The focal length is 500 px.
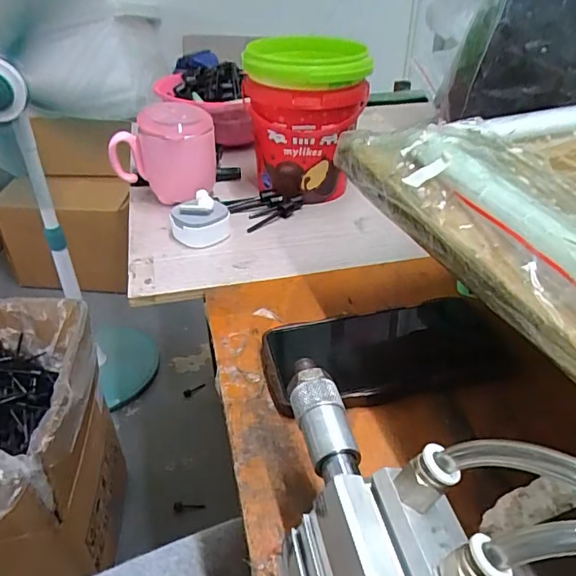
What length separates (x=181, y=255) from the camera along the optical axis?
480 mm

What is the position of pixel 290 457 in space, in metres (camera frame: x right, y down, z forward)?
(0.002, 0.100, 0.295)

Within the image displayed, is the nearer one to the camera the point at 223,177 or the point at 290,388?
the point at 290,388

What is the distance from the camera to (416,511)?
16.8 centimetres

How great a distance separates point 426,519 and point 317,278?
0.962ft

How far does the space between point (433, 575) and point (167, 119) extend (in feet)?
1.550

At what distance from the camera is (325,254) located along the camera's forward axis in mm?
479

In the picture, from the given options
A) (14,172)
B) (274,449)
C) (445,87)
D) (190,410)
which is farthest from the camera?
(14,172)

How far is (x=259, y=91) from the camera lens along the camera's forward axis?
20.00 inches

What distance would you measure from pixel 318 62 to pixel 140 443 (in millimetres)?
966

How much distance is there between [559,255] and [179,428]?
1.107m

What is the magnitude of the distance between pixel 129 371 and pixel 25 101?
75.2cm

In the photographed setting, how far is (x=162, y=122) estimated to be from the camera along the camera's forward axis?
19.93 inches

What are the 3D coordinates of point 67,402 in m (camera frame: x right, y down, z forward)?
(-0.300, 0.156, 0.676)

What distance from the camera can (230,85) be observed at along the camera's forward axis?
688mm

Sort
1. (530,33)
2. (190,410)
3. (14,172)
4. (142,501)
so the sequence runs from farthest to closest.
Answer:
(14,172)
(190,410)
(142,501)
(530,33)

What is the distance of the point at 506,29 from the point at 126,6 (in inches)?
68.51

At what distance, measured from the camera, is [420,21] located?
64.46 inches

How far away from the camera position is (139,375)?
136.9 cm

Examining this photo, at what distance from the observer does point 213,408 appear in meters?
1.214

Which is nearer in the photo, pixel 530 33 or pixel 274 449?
pixel 274 449

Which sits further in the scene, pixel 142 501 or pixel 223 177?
pixel 142 501

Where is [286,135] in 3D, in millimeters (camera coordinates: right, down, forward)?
(-1, -160, 523)
